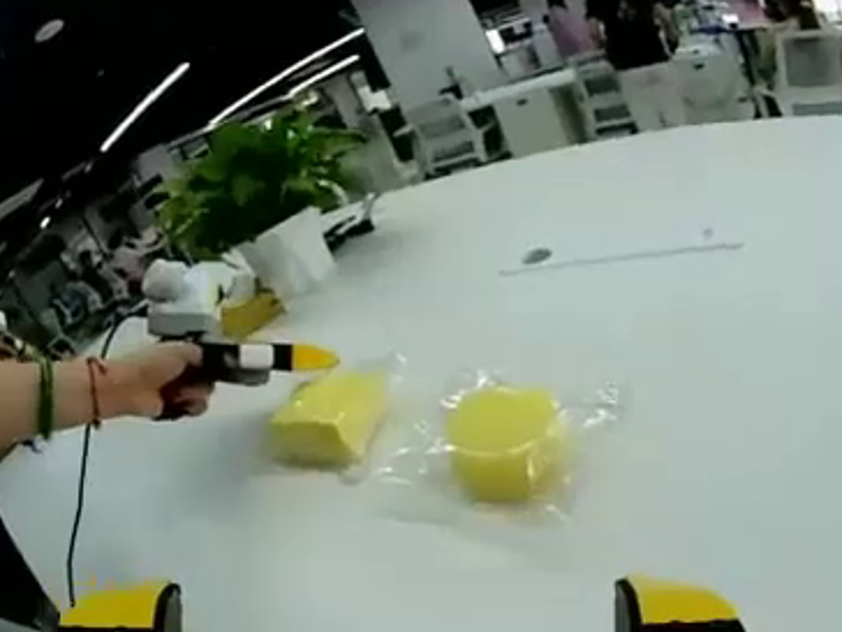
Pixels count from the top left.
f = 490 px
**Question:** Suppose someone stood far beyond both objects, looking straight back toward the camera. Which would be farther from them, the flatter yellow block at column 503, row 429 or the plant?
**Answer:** the flatter yellow block

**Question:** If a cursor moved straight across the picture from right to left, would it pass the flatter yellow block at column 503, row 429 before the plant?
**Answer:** yes

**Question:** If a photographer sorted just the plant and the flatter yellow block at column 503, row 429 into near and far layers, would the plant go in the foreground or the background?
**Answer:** the background

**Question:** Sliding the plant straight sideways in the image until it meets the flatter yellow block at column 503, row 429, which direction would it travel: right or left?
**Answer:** right

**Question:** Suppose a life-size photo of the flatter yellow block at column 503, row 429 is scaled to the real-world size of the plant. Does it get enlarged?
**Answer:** yes

